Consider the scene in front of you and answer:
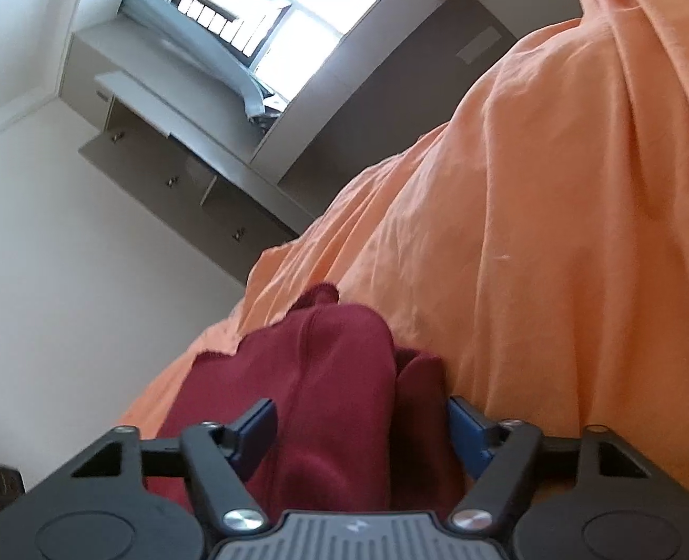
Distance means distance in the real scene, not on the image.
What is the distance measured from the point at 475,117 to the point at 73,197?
2335 millimetres

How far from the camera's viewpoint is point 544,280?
0.128 metres

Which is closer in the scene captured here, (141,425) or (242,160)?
(141,425)

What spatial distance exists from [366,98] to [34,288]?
2.041 meters

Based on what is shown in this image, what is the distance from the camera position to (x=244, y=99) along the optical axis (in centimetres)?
216.9

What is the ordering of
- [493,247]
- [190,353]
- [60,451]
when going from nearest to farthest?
[493,247] → [190,353] → [60,451]

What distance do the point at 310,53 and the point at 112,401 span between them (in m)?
2.221

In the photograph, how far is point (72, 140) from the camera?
1.938 meters

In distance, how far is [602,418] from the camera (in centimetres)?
9.5

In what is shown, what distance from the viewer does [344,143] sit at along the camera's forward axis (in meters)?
2.279

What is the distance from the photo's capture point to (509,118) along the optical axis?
0.564 ft

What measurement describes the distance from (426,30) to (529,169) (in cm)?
201.9

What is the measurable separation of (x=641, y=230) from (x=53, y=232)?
2321 millimetres

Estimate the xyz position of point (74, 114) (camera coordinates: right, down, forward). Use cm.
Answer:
(-181.5, -115.8, 199.9)

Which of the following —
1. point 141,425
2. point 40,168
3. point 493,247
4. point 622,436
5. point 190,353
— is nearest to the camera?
point 622,436

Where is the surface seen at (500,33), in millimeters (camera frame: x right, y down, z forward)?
(767, -1278, 1586)

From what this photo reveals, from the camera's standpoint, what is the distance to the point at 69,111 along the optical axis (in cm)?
198.6

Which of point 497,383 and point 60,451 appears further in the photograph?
point 60,451

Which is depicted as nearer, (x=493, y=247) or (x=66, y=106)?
(x=493, y=247)

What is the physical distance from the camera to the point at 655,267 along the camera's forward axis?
0.328 ft

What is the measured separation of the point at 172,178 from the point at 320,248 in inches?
83.04

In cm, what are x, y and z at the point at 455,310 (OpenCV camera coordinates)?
(5.0, 1.3, 17.1)

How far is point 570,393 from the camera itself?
105 millimetres
